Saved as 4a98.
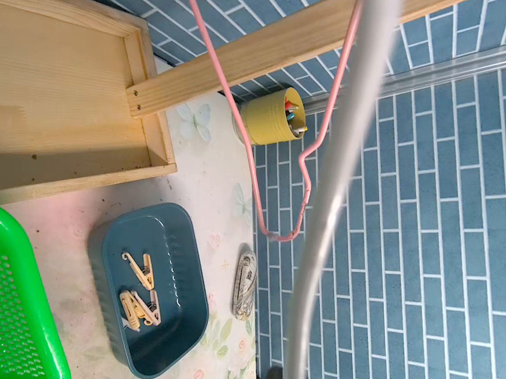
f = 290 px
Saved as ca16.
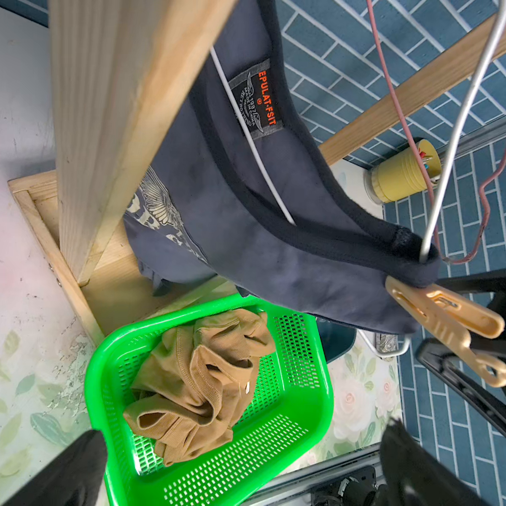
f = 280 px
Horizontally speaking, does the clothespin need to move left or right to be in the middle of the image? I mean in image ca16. Left.
